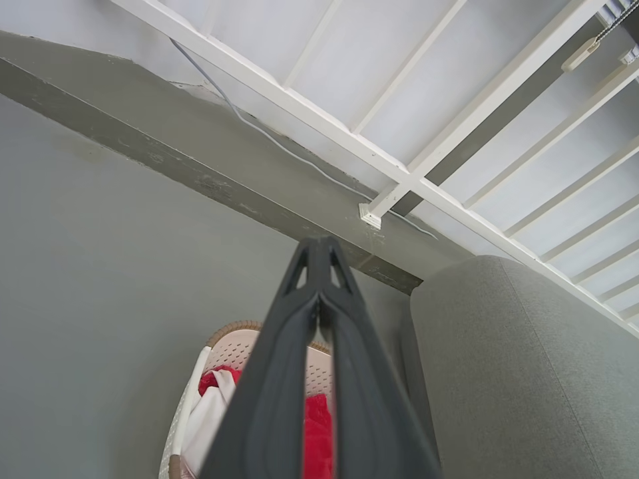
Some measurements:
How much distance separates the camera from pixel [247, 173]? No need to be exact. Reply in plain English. From the lens, pixel [247, 173] is about 74 centimeters away.
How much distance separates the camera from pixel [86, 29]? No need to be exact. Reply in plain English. From the lens, pixel [86, 29] is about 64 centimeters away.
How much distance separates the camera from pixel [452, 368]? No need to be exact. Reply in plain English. From the lens, pixel [452, 368] is about 57 centimeters away.
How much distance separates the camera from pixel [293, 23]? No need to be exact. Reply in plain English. From the lens, pixel [293, 23] is about 80 centimeters away.
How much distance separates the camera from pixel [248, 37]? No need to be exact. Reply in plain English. From the lens, pixel [248, 37] is about 82 centimeters away.
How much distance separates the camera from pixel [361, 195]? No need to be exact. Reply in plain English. From the lens, pixel [361, 195] is about 101 centimeters away.
